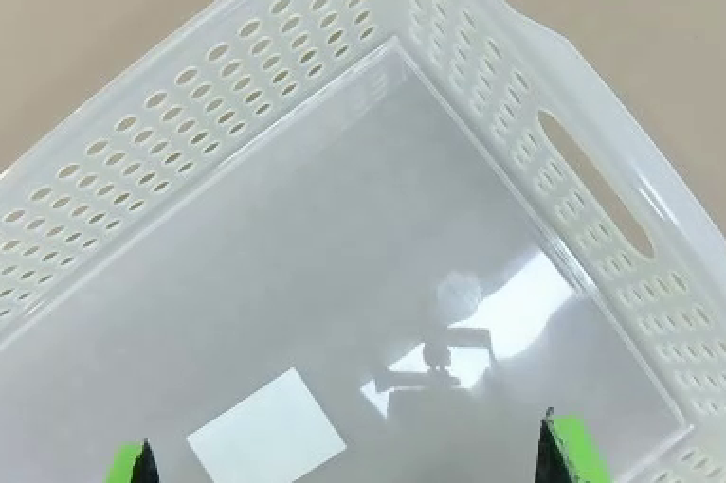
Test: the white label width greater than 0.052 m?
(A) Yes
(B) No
(B)

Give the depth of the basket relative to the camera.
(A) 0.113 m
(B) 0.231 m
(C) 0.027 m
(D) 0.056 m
(B)

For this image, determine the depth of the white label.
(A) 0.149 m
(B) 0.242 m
(B)

